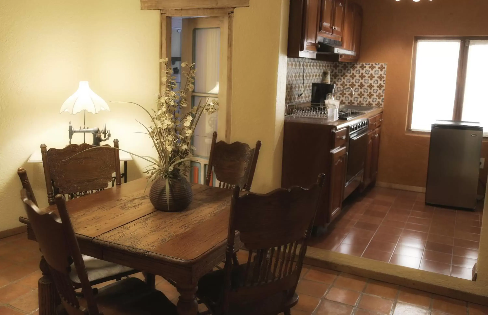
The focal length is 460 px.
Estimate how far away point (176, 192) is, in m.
2.373
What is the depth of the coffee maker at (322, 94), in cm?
508.6
